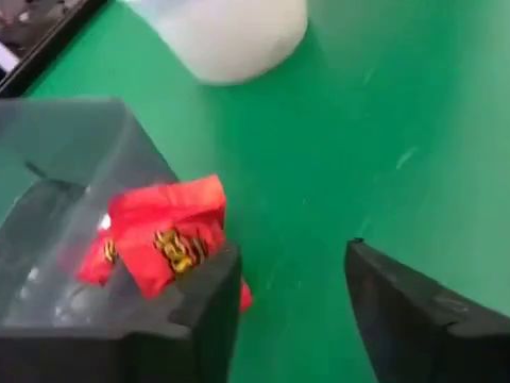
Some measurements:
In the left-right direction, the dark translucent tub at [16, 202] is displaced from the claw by twenty-one centimetres to the left.
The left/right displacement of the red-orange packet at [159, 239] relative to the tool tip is five centimetres to the left.
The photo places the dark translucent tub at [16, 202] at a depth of twenty-seven centimetres.
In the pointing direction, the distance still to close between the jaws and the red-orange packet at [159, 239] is three centimetres.
